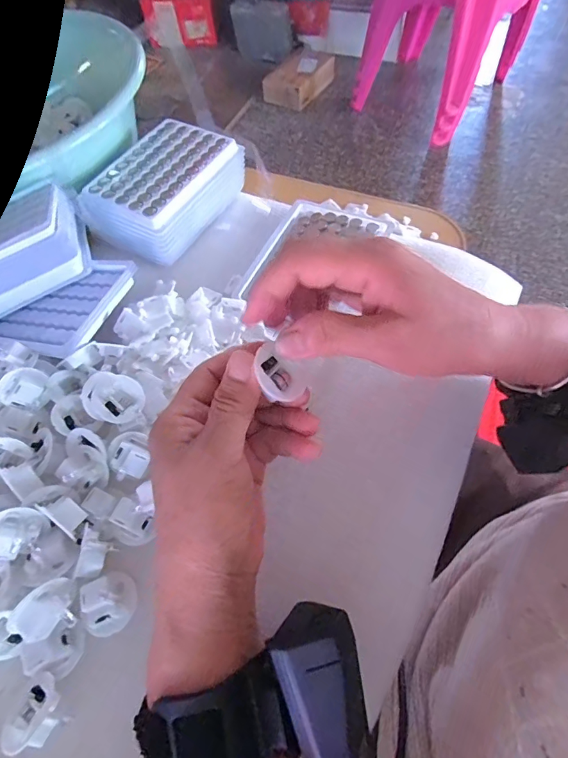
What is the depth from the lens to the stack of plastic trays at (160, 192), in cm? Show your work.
Edges: (219, 133), (113, 245)
True span parallel to the image plane ≈ 14.4 cm
Span in the image = √((219 − 113)² + (245 − 133)²) = 154 px
Focal length ≈ 410 px
Distance from the camera = focal length × true span ÷ span in the image = 410 × 14.4 ÷ 154 = 38.3 cm
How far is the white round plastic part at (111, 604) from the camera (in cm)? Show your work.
Edges: (109, 572), (109, 636)
True span parallel to the image plane ≈ 3.7 cm
Span in the image = 636 − 572 = 64 px
Distance from the camera = focal length × true span ÷ span in the image = 410 × 3.7 ÷ 64 = 23.7 cm
